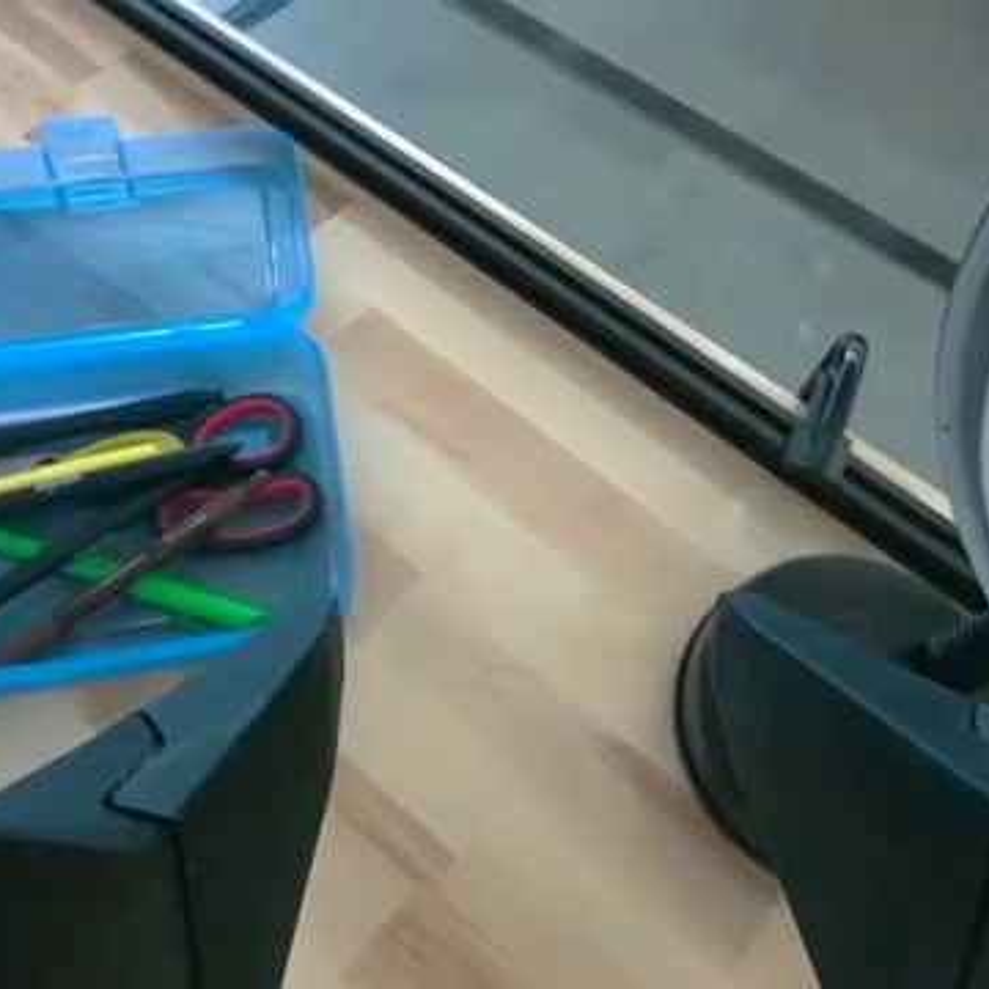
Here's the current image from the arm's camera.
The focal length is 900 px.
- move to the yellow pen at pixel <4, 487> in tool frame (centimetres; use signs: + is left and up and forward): (+20.1, -7.1, +24.6)
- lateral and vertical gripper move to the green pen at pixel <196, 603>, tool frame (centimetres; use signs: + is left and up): (+11.8, -10.9)
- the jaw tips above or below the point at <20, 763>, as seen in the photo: above
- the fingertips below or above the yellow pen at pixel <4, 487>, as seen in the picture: below
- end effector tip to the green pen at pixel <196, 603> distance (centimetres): 27.2
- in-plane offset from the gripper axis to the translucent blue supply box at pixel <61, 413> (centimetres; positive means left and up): (+18.9, -4.9)
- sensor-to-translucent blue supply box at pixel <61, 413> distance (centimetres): 39.0
